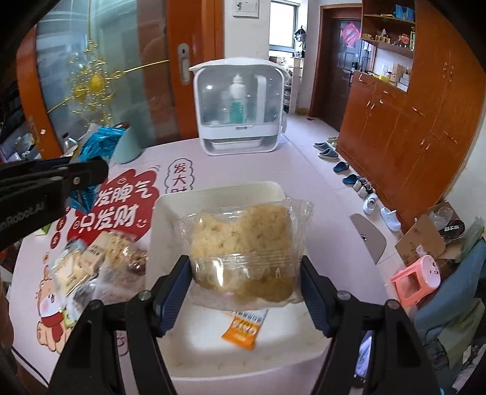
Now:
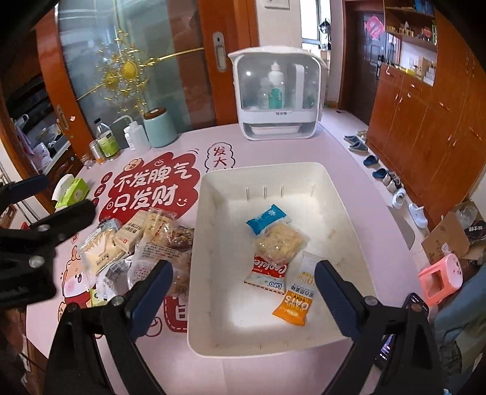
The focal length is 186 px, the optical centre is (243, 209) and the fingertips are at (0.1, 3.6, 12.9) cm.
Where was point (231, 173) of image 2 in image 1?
[185, 195]
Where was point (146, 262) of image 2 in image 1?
[108, 287]
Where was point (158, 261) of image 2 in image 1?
[118, 285]
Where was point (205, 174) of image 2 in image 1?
[161, 196]
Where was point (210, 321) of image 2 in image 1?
[171, 342]
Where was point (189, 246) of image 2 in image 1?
[145, 270]
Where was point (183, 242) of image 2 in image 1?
[141, 265]
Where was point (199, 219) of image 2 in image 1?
[153, 243]
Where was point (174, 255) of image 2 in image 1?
[132, 280]
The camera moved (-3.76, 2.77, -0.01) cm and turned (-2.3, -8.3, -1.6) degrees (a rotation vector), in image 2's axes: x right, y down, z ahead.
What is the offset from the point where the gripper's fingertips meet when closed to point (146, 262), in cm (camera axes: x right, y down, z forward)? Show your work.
In image 1: (108, 287)
Lens distortion: too large to triangulate
Depth by eye ≈ 26.5 cm
Right of the camera ≈ -15.8 cm
Down from the camera ≈ 8.7 cm
From the fingertips = (right, down, depth) - fingertips = (-15.8, 8.7, 26.5) - (0.1, 3.6, 12.9) = (-15.9, 5.1, 13.6) cm
Is that point where the fingertips would close? no
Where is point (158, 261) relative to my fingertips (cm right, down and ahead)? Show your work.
In image 1: (118, 285)
Lens distortion: too large to triangulate
Depth by eye ≈ 27.5 cm
Right of the camera ≈ -13.9 cm
Down from the camera ≈ 8.5 cm
From the fingertips = (right, down, depth) - fingertips = (-13.9, 8.5, 27.5) - (0.1, 3.6, 12.9) = (-14.0, 4.9, 14.6) cm
Is that point where the fingertips would close? no
